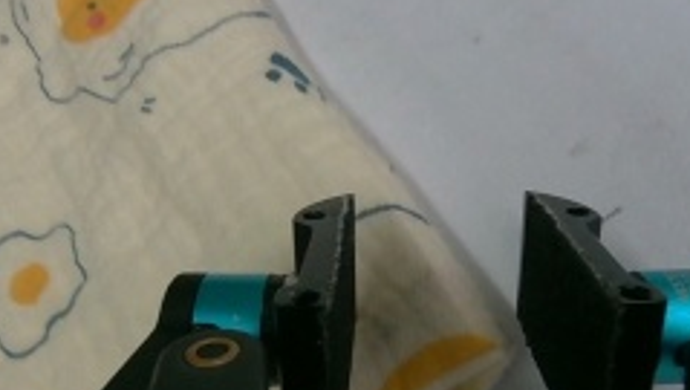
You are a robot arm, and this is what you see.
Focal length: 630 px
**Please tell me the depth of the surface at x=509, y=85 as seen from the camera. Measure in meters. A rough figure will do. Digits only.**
0.13

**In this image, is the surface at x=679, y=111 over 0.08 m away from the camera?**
Yes.

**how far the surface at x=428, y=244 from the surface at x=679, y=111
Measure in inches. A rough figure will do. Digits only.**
2

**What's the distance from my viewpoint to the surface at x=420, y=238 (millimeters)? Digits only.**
116

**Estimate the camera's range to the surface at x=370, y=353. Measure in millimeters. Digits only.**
105

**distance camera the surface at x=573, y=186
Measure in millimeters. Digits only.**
117

